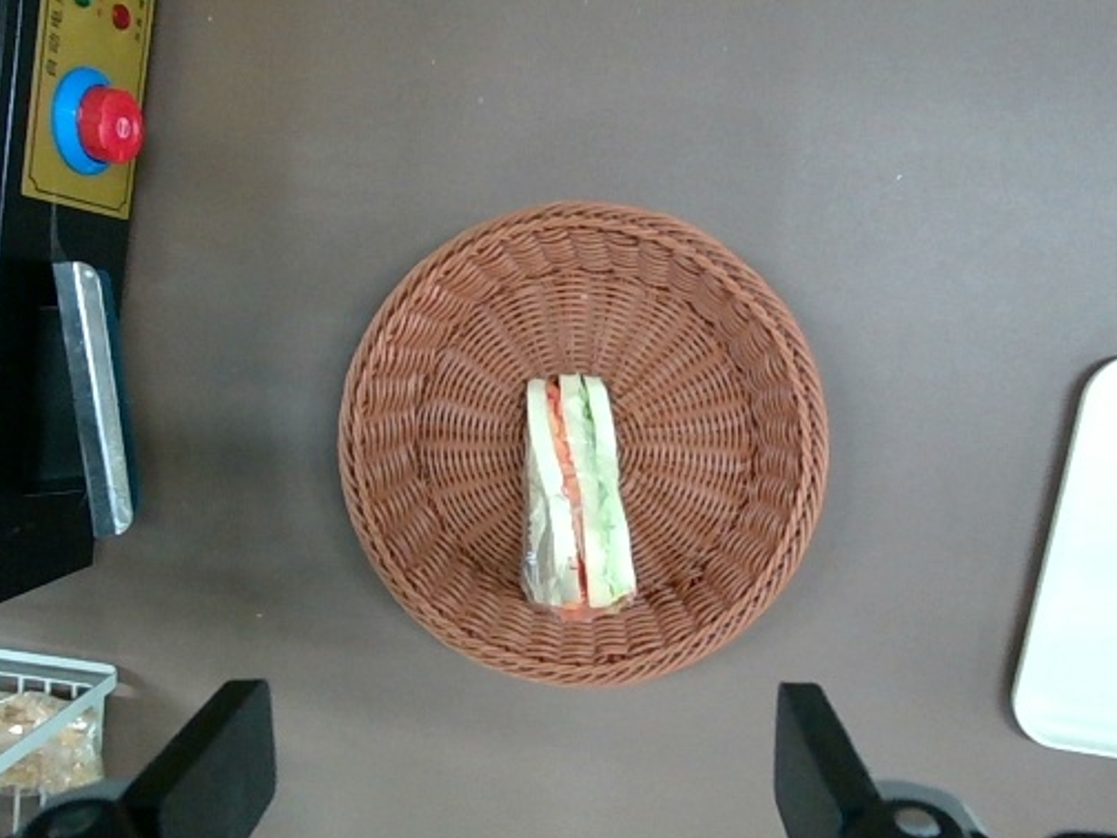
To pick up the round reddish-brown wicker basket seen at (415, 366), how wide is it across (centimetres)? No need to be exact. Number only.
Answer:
29
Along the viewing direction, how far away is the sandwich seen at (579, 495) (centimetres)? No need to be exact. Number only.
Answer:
48
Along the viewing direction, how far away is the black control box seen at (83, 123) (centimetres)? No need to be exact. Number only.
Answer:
47
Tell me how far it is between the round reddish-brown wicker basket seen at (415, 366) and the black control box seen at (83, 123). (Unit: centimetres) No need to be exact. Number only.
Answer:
23
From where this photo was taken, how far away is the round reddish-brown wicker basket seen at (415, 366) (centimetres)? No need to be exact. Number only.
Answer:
55
